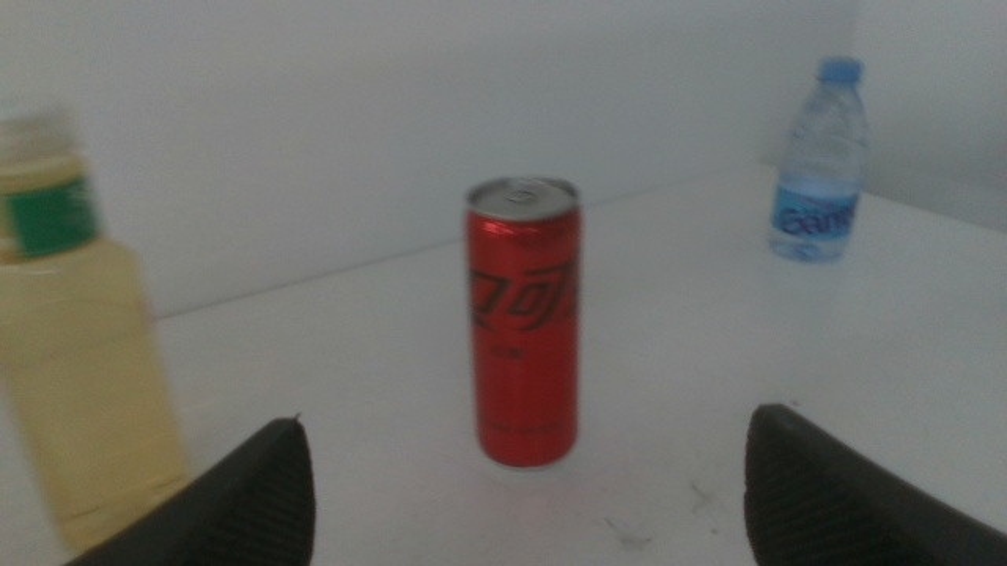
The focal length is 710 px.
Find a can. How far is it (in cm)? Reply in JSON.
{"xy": [523, 319], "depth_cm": 32.2}
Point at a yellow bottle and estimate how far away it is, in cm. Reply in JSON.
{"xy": [81, 329], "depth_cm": 29.2}
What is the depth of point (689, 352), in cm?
47.9
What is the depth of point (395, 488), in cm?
37.2
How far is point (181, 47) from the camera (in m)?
0.491
